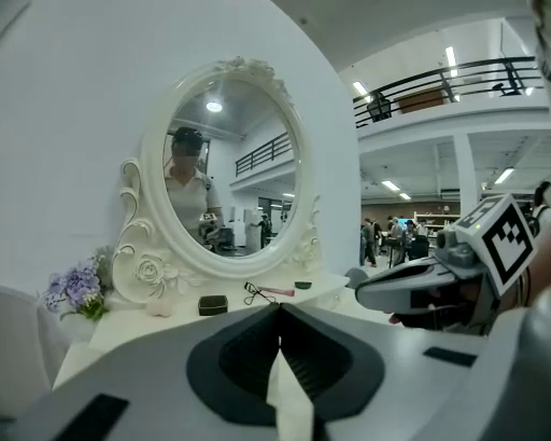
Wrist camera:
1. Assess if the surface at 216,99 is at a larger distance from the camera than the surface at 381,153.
No.
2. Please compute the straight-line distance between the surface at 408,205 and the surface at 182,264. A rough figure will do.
Estimated: 6079 mm.
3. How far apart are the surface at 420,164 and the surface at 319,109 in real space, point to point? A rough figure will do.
Around 3634 mm.
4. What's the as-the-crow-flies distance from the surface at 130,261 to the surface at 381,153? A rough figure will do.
About 3563 mm.
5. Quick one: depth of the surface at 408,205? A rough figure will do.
Its depth is about 4383 mm.
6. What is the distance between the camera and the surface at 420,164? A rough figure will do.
It's roughly 2739 mm from the lens.
